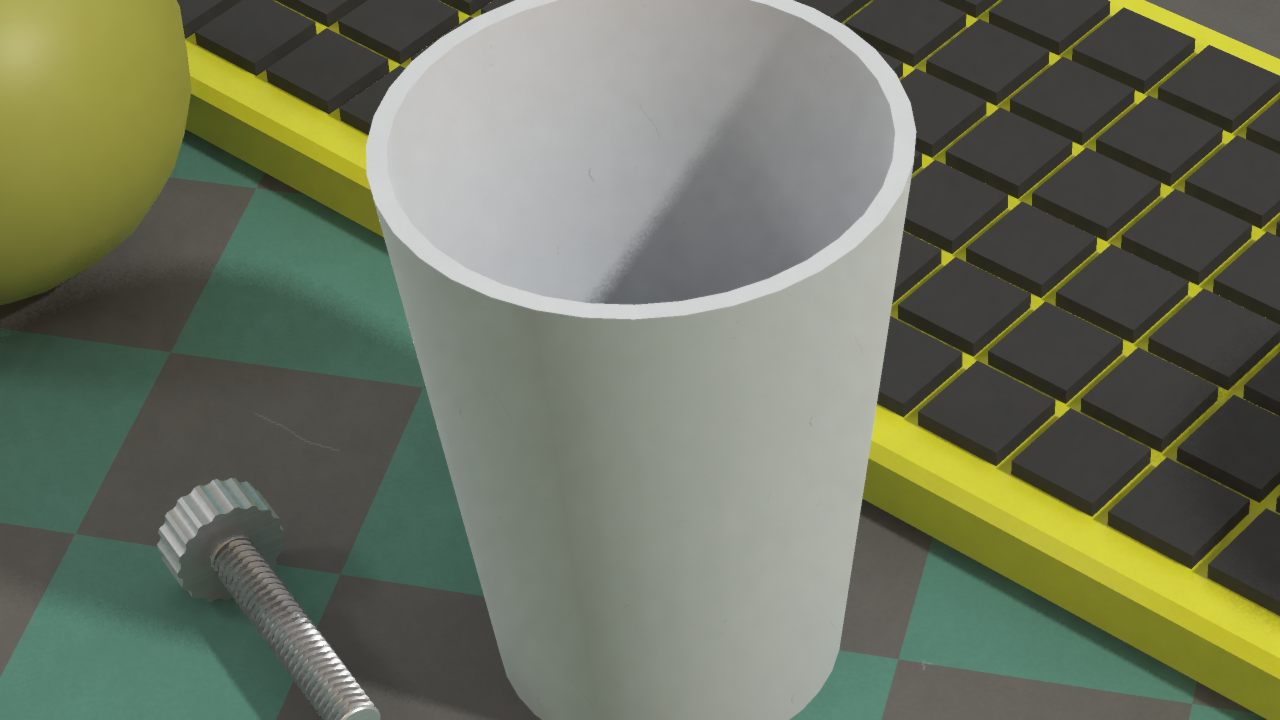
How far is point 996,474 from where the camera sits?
59.5 centimetres

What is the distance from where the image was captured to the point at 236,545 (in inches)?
23.36

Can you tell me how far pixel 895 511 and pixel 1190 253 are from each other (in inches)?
2.82

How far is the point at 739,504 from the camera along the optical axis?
52.9 cm

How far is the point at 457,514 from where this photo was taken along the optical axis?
0.615 m

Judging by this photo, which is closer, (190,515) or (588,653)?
(588,653)

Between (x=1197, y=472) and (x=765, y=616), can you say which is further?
(x=1197, y=472)

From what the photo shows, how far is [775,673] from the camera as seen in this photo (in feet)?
1.850

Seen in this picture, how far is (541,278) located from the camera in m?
0.575

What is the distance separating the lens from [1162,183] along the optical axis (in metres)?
0.649

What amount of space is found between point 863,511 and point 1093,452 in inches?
1.61

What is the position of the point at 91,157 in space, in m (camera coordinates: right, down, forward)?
(-0.093, -0.034, 0.622)

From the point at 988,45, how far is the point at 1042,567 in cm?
12.7

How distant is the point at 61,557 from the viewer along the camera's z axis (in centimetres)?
61.1

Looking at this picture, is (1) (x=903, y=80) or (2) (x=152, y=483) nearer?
(2) (x=152, y=483)

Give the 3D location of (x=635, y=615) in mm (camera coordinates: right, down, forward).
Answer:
(-1, 38, 545)

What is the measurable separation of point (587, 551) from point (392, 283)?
0.446ft

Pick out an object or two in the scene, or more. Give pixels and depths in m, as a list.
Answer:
- cup (664,423): 0.512 m
